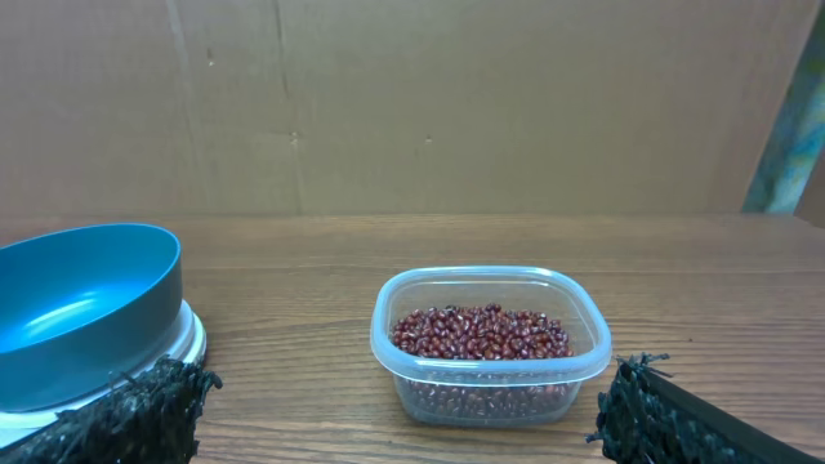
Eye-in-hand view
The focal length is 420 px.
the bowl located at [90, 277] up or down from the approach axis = down
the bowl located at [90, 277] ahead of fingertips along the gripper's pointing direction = 24.2 centimetres
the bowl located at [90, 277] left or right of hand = left
